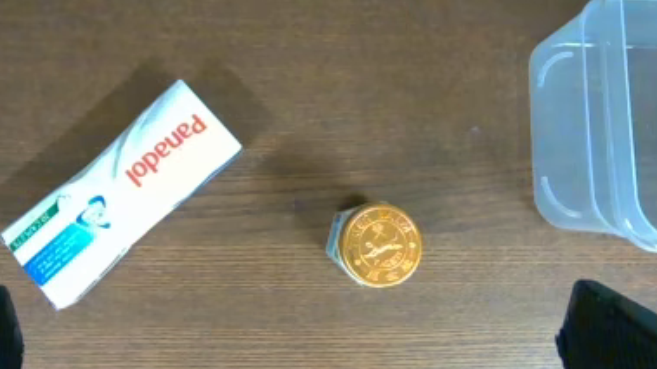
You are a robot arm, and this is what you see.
Would the white Panadol box at (80, 227) appear on the right or left if this photo were shown mirrored?
right
Counting pixel columns from the left edge, does the white Panadol box at (80, 227) come after the middle column?
no
